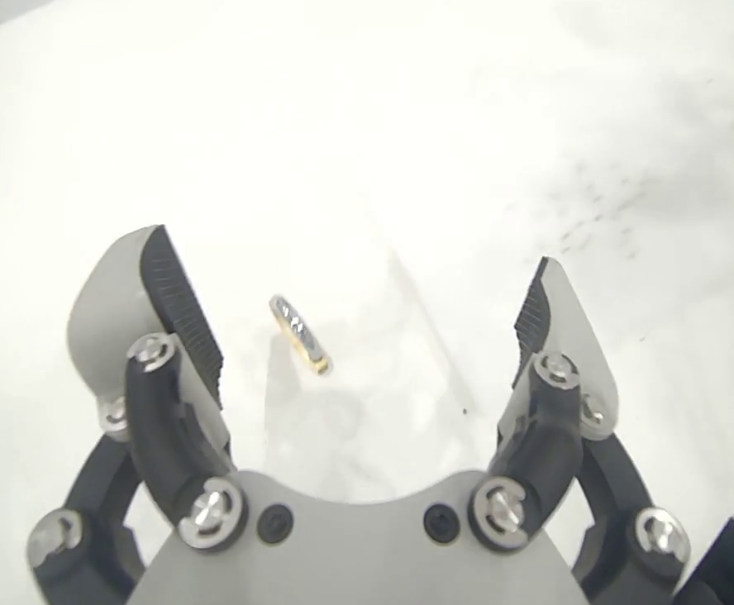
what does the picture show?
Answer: An open two-finger gripper over a white, slightly marked surface with a small silver and gold-coloured item lying between its fingers.
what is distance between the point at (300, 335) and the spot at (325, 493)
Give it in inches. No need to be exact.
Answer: 4
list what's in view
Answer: gripper, small metallic item, white surface
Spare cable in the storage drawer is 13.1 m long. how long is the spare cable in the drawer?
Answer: 13.1 m
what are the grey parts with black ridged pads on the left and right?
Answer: They're the gripper's two fingers.
